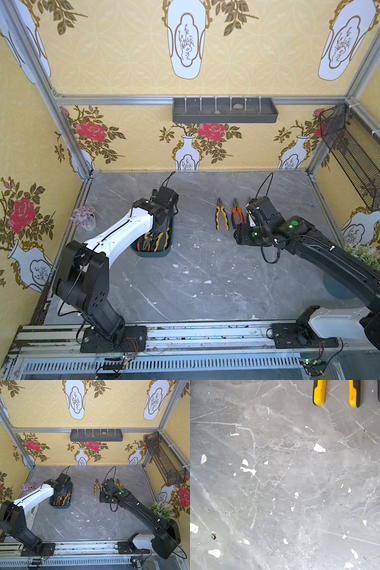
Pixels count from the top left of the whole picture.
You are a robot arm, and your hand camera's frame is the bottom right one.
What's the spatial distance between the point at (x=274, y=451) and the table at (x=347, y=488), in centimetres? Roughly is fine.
10 centimetres
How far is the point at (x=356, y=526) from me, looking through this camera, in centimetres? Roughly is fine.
24 centimetres
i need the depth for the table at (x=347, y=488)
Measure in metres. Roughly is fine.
0.25 metres
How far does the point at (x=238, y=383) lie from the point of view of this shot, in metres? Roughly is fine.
0.31 metres
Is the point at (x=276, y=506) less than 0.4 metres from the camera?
yes
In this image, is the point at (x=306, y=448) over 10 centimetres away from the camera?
yes
